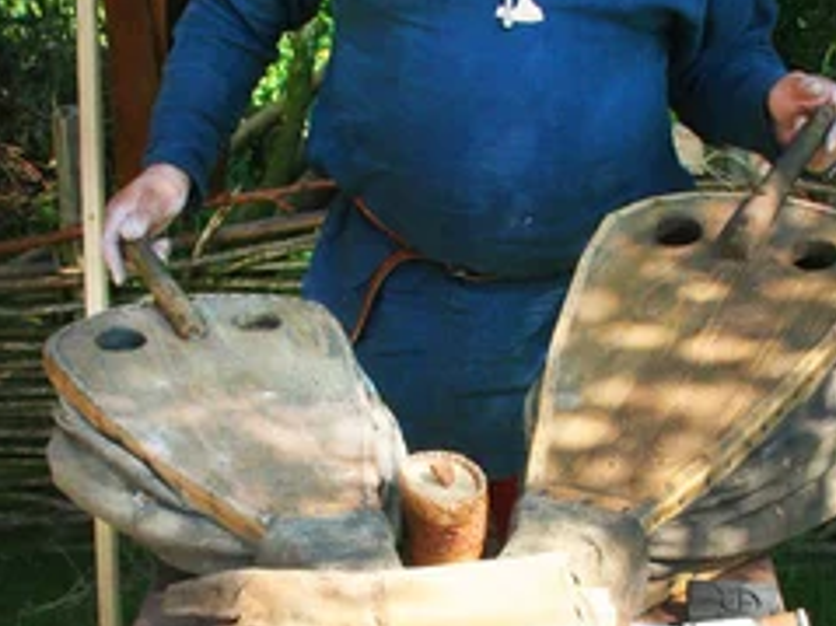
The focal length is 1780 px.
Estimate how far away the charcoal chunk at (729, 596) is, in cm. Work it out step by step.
Opposite edges: (686, 599), (781, 595)
Actual size ≈ 12.2 cm
Size in the image = sqrt((781 - 686)^2 + (599 - 595)^2) = 95 px
Distance = focal length * actual size / size in the image = 1780 * 12.2 / 95 = 228.6 cm
